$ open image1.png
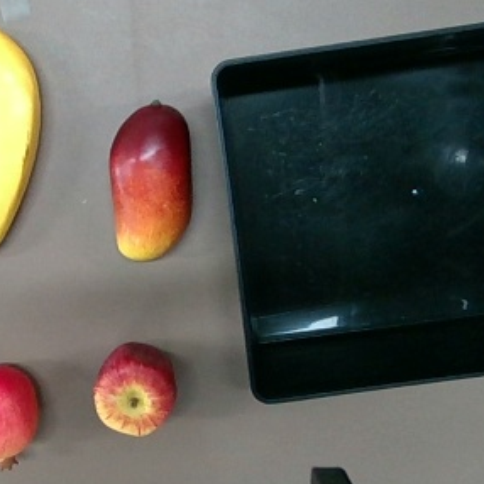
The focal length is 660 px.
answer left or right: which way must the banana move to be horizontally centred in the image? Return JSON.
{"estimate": "right"}
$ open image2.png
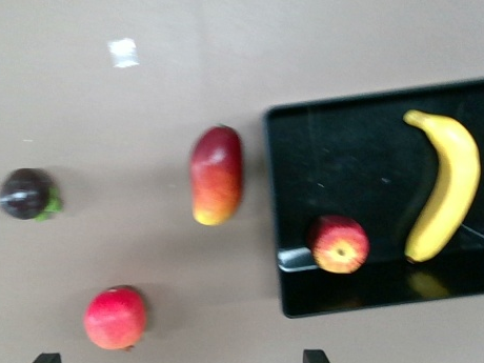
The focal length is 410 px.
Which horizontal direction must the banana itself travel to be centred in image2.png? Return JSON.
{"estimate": "left"}
